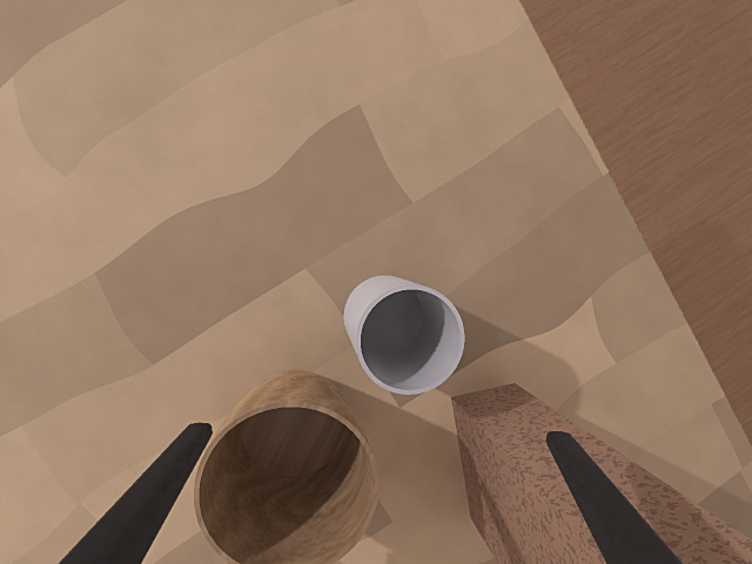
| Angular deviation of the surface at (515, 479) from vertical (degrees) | 0° |
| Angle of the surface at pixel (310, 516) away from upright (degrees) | 5° |
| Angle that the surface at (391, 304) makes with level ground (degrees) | 0° |
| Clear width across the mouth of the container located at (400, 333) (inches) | 1.7 in |
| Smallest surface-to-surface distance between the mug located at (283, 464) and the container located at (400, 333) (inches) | 0.7 in |
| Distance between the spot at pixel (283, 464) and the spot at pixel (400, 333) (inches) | 3.8 in |
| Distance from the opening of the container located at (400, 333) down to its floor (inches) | 2.7 in |
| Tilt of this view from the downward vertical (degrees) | 9° |
